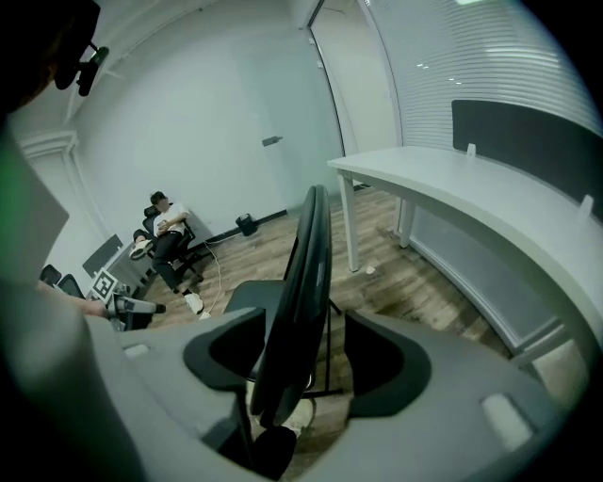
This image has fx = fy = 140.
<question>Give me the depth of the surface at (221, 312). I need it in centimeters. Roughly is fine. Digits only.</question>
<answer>100</answer>
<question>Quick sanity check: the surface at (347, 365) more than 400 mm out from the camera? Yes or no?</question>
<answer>Yes.</answer>
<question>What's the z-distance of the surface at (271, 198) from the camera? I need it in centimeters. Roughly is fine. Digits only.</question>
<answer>187</answer>
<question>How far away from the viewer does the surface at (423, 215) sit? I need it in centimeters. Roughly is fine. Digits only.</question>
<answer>81</answer>
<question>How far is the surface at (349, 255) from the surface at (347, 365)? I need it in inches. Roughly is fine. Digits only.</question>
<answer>26</answer>
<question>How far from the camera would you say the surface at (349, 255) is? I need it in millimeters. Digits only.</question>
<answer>933</answer>
